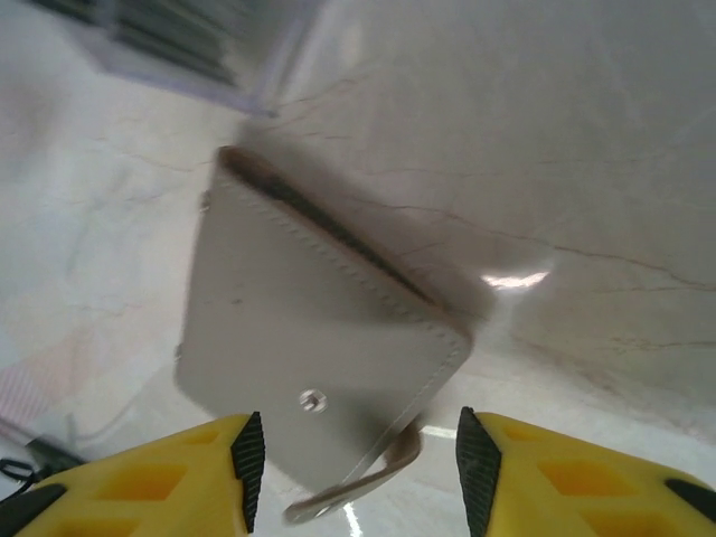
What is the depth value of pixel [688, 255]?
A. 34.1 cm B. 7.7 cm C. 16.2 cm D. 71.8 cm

B

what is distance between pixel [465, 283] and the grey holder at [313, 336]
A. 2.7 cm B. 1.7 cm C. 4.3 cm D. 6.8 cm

C

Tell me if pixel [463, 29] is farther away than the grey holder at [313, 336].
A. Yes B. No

B

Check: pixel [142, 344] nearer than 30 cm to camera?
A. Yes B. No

A

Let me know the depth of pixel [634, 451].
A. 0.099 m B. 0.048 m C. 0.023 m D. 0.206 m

A

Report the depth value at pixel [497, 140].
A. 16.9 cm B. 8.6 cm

B

